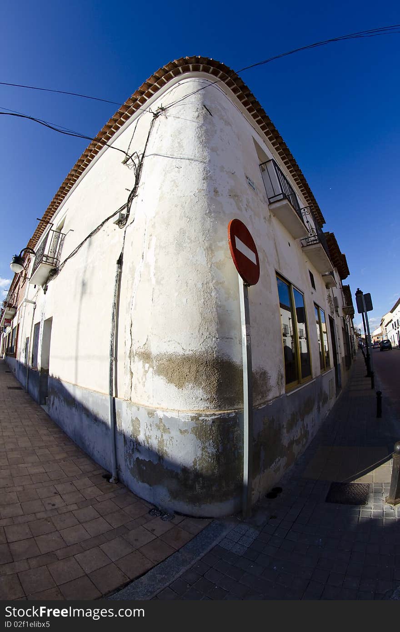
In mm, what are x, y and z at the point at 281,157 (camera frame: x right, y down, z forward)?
(2261, -4428, 7008)

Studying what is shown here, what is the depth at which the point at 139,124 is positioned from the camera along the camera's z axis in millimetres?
4988

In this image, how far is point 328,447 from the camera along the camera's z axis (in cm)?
485

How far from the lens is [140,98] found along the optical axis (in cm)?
487

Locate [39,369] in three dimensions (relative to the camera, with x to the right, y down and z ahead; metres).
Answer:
(-5.27, 1.76, 8.27)

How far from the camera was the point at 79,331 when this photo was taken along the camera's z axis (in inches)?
210

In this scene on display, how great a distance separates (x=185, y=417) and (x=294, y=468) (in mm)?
2482

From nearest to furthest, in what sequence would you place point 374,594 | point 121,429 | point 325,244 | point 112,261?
point 374,594
point 121,429
point 112,261
point 325,244

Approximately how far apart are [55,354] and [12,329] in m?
16.4

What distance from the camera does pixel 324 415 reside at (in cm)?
688

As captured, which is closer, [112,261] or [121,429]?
[121,429]

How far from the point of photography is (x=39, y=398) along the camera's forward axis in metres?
8.44

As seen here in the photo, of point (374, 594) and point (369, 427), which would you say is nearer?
point (374, 594)

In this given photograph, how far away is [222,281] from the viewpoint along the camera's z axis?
3.17m

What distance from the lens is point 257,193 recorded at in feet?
15.1

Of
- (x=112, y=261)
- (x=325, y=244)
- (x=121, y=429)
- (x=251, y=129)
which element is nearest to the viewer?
(x=121, y=429)

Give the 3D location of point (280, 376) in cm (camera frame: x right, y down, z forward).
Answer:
(128, 96, 402)

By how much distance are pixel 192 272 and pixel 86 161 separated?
19.7ft

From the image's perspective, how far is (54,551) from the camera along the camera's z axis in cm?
235

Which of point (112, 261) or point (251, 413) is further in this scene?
point (112, 261)

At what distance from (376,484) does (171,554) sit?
2.85 meters

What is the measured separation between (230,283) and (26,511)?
3.63m

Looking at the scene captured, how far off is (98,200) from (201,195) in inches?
133
